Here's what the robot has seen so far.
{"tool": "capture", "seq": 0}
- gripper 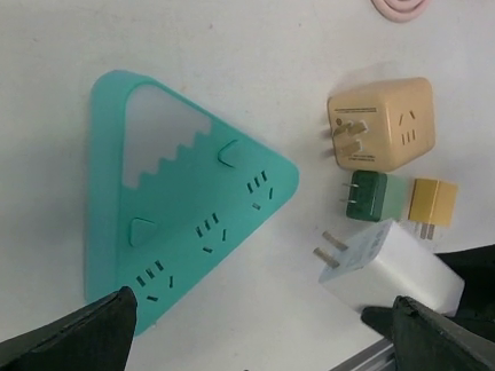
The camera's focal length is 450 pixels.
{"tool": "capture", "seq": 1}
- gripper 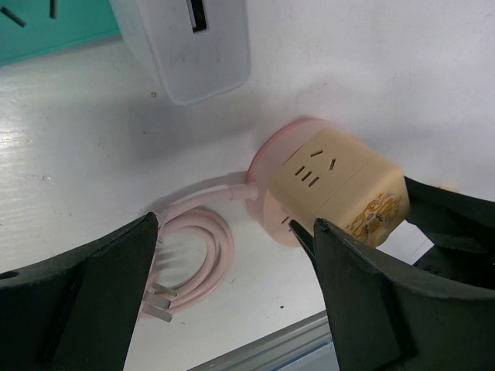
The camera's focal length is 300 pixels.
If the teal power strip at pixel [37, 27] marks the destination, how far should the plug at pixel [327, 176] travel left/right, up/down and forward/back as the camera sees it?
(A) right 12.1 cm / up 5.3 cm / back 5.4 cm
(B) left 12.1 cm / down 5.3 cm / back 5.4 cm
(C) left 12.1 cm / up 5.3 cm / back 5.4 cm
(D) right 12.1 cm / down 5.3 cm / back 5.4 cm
C
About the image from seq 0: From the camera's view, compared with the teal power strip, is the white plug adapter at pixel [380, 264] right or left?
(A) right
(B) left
A
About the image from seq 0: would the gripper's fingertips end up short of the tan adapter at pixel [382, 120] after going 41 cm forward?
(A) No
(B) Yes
A
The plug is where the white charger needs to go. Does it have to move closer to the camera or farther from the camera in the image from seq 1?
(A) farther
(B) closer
A
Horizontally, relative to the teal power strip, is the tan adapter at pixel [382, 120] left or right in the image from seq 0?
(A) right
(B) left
A
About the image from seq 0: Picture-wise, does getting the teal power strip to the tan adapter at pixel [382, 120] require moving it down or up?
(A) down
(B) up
B
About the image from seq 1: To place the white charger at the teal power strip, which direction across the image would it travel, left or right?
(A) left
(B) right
A
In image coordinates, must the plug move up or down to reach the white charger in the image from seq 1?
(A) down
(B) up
B
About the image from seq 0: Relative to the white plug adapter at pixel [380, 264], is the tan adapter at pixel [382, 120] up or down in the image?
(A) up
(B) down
A
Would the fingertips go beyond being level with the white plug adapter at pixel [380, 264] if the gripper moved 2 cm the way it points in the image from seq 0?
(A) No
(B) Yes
A
